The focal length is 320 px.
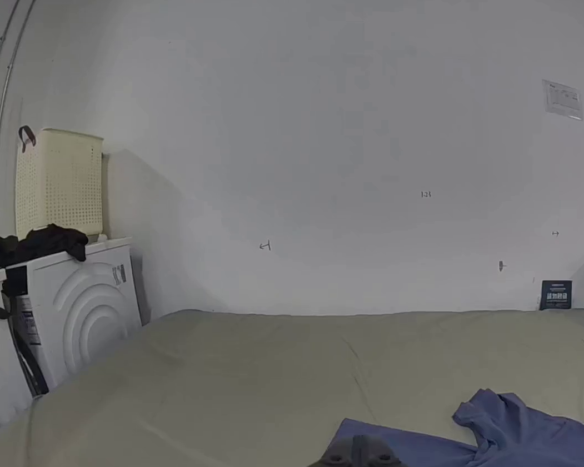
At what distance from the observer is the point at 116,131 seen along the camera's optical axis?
1408 millimetres

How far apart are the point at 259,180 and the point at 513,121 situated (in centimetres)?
106.3

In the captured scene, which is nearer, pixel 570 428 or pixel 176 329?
pixel 570 428

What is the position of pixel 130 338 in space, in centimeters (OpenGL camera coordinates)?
(-57.9, -32.4, -98.3)

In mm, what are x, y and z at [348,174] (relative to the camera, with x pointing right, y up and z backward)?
(206, 232, -1198)

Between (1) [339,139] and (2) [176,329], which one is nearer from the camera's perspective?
(2) [176,329]

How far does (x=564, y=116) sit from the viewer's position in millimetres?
991

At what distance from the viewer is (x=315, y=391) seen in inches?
23.45

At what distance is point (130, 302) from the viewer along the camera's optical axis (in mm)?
1231

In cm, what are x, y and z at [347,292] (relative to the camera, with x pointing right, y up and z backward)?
(21.7, -23.3, -121.2)

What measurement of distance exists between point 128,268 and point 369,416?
114.9 centimetres

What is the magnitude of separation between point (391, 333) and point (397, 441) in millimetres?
519

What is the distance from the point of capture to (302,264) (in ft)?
4.09

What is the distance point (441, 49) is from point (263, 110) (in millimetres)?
767

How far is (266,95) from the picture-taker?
4.102 feet

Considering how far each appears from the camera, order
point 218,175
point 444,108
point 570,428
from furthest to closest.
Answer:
point 218,175, point 444,108, point 570,428

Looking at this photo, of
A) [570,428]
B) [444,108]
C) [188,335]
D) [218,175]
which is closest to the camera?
[570,428]

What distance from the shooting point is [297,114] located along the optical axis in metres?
1.23

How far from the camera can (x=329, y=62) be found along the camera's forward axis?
1.20 metres

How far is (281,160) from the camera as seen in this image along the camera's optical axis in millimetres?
1248

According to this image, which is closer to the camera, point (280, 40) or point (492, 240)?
point (492, 240)

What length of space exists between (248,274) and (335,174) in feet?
1.73

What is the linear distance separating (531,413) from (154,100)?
1.74 m
